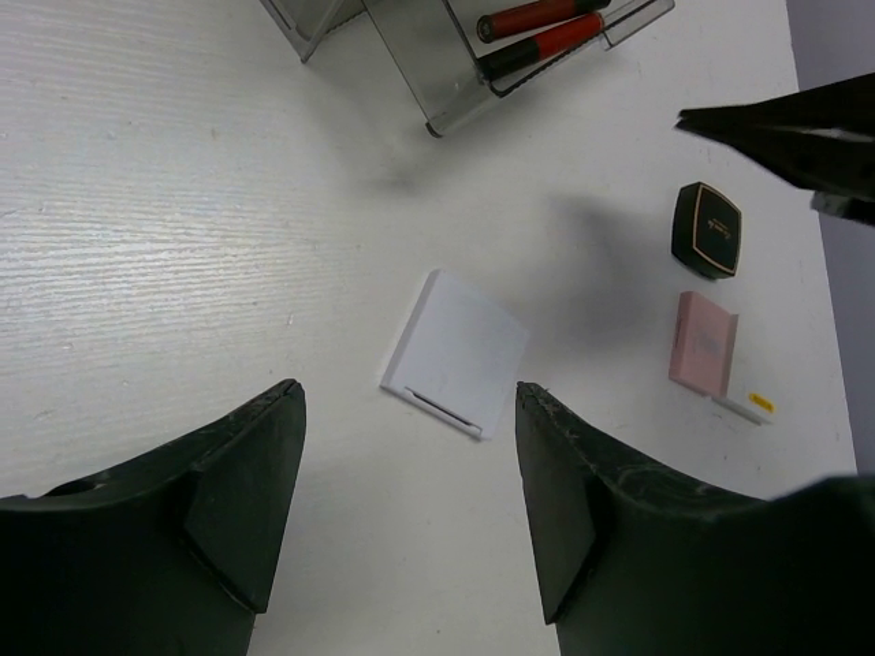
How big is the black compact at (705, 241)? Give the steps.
True size ≈ 7.2 cm
Edges: (701, 275), (712, 188)
Apparent size = √((712 - 701)² + (275 - 188)²) = 88 px
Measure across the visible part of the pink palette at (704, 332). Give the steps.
True size ≈ 7.6 cm
Edges: (696, 391), (709, 300)
Apparent size = √((709 - 696)² + (391 - 300)²) = 92 px
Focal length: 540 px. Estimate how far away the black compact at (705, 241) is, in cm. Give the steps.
Depth = focal length × true size / apparent size = 540 × 7.2 / 88 = 44.2 cm
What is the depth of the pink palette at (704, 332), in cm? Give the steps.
Depth = focal length × true size / apparent size = 540 × 7.6 / 92 = 44.6 cm
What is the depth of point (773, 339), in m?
0.502
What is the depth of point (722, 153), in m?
0.485
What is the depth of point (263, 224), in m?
0.270
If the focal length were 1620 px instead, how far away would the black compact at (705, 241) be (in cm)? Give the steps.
Depth = focal length × true size / apparent size = 1620 × 7.2 / 88 = 132.5 cm
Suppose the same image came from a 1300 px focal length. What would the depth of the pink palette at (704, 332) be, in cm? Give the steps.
Depth = focal length × true size / apparent size = 1300 × 7.6 / 92 = 107.4 cm
